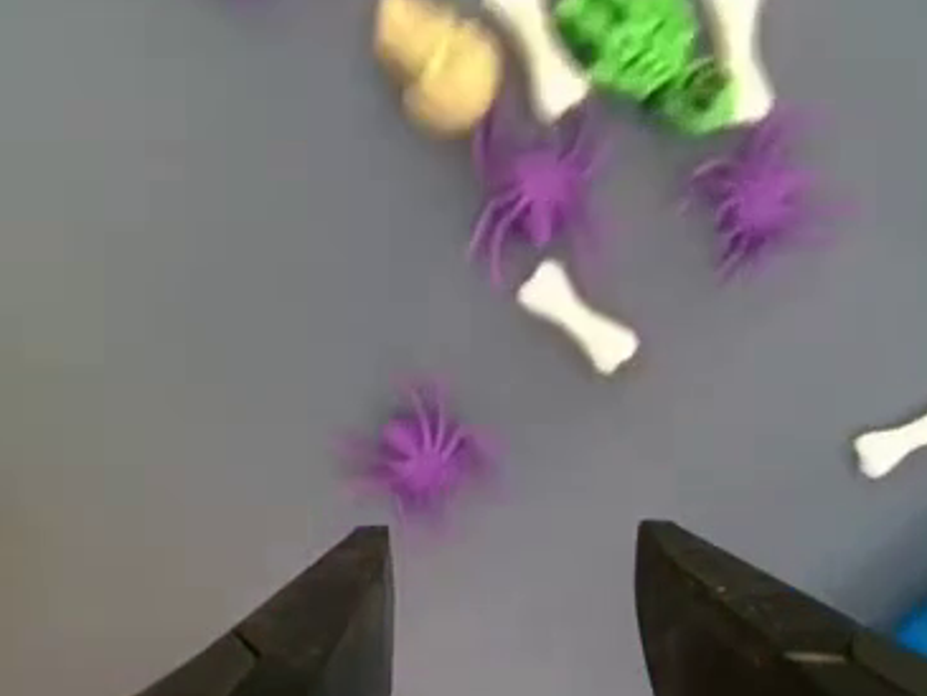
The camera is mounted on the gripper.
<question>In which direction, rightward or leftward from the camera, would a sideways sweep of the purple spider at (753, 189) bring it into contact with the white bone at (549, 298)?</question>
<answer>leftward</answer>
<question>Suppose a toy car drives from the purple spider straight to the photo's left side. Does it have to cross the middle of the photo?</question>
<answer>yes</answer>
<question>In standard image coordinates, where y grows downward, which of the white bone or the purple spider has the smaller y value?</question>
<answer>the purple spider</answer>
